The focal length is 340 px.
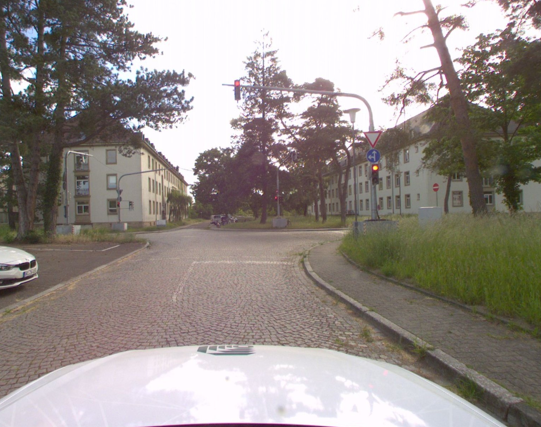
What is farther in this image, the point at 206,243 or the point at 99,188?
the point at 99,188

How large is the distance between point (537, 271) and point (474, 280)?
0.86 m

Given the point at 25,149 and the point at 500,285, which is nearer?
the point at 500,285

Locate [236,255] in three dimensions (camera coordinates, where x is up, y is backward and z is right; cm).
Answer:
(-159, -1303, -137)

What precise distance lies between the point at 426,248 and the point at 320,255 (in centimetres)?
473

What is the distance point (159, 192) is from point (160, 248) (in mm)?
44883

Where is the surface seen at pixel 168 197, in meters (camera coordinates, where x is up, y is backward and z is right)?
(3.16, -64.80, -20.20)

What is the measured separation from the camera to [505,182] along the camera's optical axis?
25.5m

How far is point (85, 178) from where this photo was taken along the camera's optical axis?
48.6 meters

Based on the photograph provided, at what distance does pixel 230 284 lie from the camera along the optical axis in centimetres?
759

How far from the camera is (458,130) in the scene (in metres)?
17.2

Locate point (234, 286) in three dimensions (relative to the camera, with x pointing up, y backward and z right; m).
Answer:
(-1.56, -7.44, -0.82)

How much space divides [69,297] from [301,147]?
111ft

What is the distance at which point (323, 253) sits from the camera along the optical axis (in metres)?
13.3

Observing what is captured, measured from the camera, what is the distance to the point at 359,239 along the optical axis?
1202cm

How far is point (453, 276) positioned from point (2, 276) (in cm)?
830

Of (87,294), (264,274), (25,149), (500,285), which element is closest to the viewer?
(500,285)

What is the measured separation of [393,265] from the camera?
26.2 feet

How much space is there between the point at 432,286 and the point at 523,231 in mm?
1613

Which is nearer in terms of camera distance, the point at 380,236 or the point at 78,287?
the point at 78,287

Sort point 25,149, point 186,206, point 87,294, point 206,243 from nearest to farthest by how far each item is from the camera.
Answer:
point 87,294
point 206,243
point 25,149
point 186,206

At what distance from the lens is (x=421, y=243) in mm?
8455

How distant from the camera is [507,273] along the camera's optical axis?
556cm
